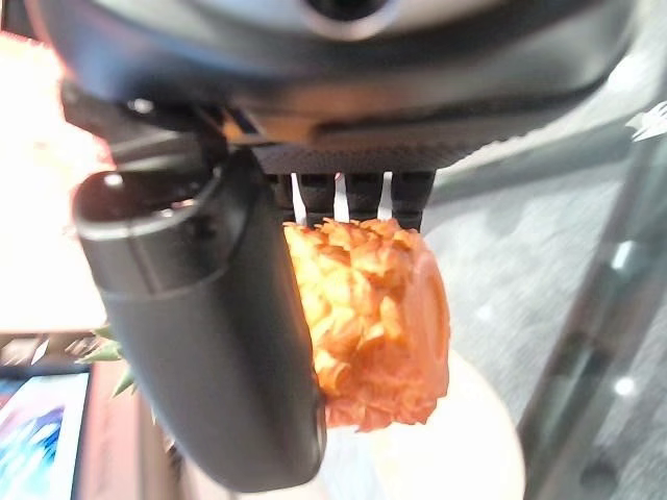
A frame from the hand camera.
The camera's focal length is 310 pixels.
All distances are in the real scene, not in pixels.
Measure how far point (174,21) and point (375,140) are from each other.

0.04 m

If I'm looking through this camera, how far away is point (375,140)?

0.06 m

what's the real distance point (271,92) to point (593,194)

0.28 m

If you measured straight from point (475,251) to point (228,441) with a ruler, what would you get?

0.30 m

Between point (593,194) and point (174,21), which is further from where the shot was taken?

point (593,194)

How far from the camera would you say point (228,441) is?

0.07 m

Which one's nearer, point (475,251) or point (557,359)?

point (557,359)

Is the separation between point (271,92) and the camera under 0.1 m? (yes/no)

yes

